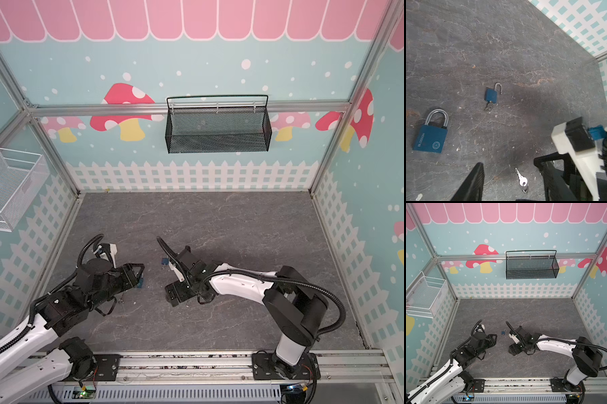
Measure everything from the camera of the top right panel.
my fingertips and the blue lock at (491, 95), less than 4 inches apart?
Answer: No.
